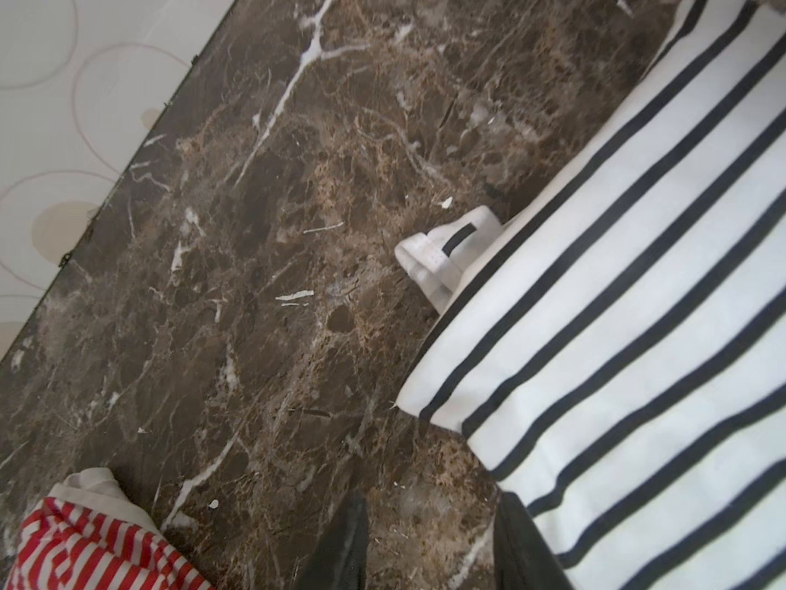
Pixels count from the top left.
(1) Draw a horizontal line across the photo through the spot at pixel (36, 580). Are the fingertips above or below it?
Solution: above
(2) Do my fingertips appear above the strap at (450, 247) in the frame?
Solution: no
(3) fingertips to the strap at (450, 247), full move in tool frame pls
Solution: 1.2 cm right, 3.1 cm up and 10.8 cm forward
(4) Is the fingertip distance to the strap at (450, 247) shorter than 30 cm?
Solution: yes
